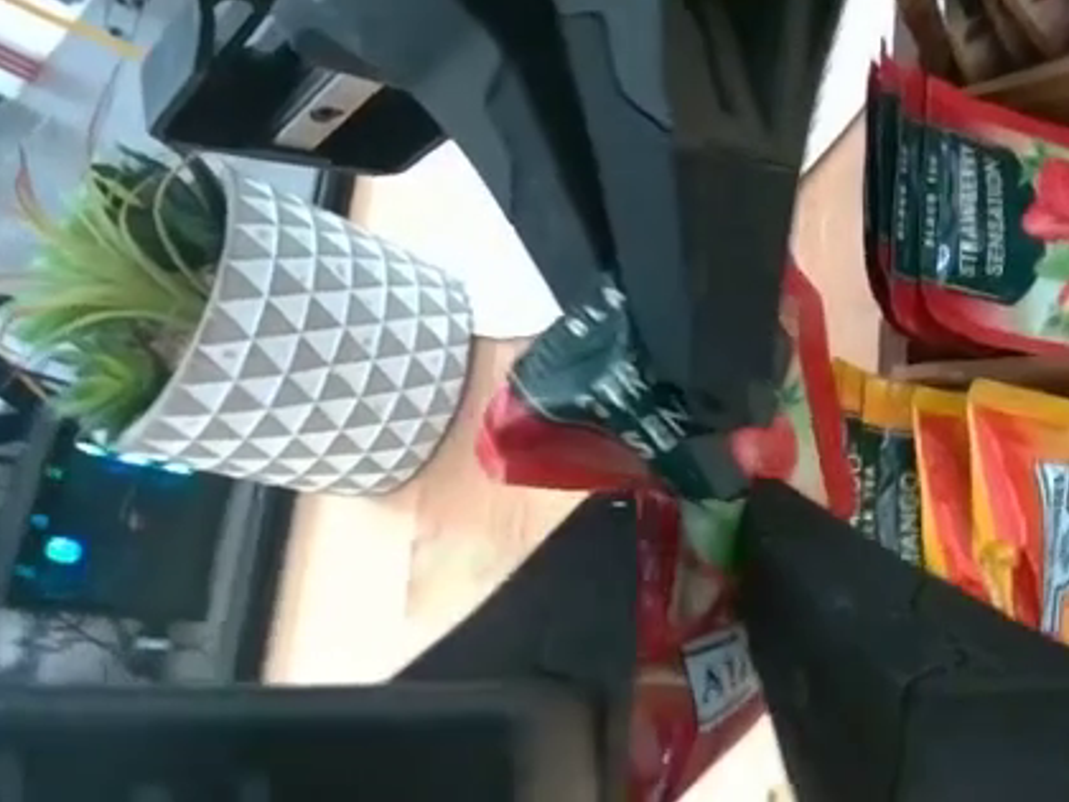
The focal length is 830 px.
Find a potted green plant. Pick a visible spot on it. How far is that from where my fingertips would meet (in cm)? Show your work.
Where the fingertips would meet: at (679, 499), depth ~ 11.0 cm
Potted green plant: at (253, 332), depth ~ 31.9 cm
Forward = object depth - fingertip depth = 31.9 - 11.0 = 20.9 cm
Right of the fingertips ~ -14.5 cm
Down from the fingertips ~ -2.8 cm
Straight-line distance = sqrt(forward**2 + right**2 + down**2) = sqrt(20.9**2 + (-14.5)**2 + (-2.8)**2) = 25.6 cm
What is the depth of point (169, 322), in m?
0.32
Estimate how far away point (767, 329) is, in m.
0.10
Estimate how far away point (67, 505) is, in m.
2.16
